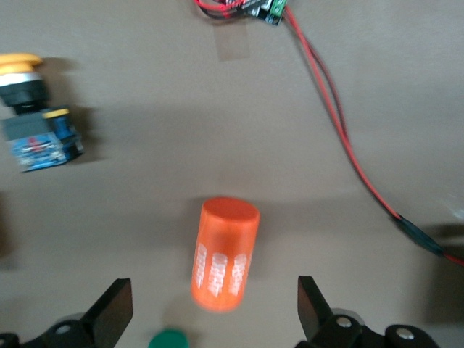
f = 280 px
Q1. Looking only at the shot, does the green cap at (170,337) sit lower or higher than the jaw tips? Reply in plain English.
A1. The green cap at (170,337) is lower in the shot.

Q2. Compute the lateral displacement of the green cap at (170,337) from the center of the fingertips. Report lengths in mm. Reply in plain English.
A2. Something like 54mm left.

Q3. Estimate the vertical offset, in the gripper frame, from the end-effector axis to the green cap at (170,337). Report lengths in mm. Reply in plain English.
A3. Should be 106mm down.

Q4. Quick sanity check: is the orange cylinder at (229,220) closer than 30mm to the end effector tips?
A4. no

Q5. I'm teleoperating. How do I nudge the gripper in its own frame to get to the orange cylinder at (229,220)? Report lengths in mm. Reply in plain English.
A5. You'd move 7mm right, 27mm up and 43mm forward.

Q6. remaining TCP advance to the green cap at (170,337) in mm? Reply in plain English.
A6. Approximately 103mm.

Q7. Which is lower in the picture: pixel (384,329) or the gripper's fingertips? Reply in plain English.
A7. In the picture, pixel (384,329) appears lower than the gripper's fingertips.

